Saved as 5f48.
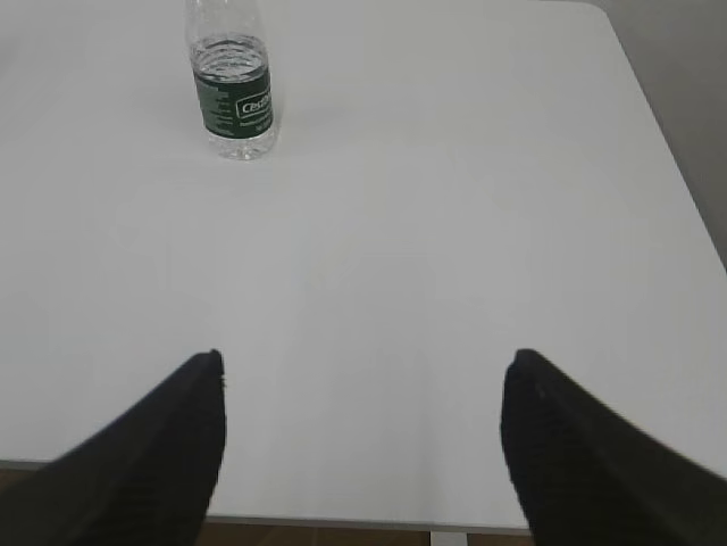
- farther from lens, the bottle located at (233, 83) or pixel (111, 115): pixel (111, 115)
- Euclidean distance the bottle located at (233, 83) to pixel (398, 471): 11.8 in
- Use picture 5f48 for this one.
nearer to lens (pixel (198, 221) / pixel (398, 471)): pixel (398, 471)
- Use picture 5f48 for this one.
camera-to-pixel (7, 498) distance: 2.7 in
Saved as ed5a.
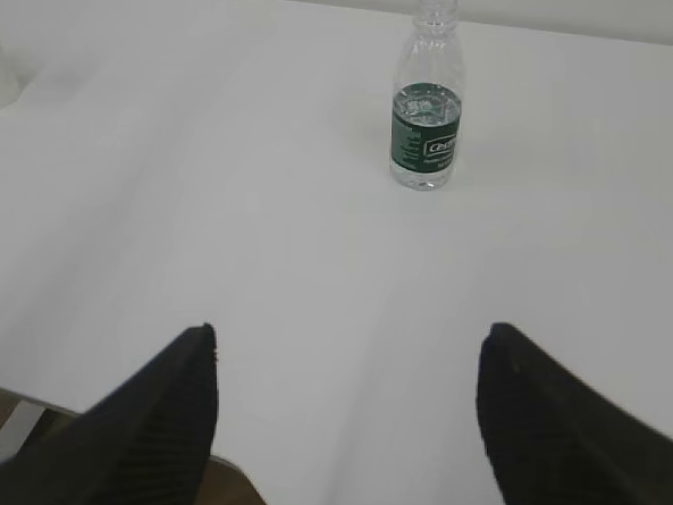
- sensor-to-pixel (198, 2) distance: 29.0 in
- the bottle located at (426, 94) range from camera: 17.2 in
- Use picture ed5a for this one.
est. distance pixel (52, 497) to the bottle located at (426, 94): 16.4 in
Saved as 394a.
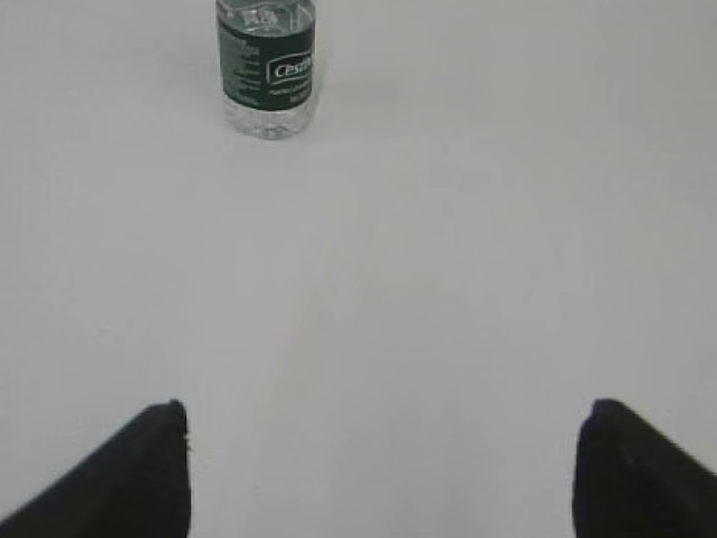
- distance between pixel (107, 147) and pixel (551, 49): 13.3 in
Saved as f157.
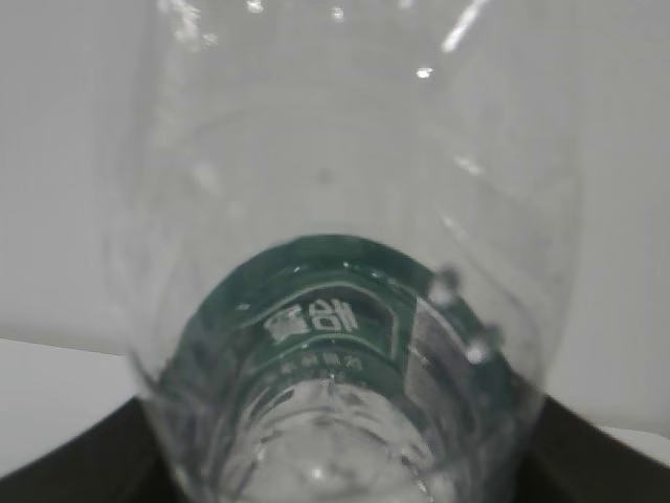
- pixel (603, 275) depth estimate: 17.0 in
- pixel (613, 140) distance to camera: 14.8 in
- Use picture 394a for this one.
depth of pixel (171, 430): 4.3 in
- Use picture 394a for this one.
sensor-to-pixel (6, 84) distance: 20.2 in
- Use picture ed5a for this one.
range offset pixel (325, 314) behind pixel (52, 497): 14.7 in
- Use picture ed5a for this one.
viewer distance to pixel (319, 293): 17.8 in
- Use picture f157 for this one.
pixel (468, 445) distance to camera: 3.9 in
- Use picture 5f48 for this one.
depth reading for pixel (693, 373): 14.7 in
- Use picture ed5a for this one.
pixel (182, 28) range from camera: 27.6 in
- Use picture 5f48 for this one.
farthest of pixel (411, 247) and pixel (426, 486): pixel (411, 247)
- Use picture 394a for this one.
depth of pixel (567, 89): 21.7 in
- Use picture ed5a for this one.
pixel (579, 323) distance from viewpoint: 16.6 in
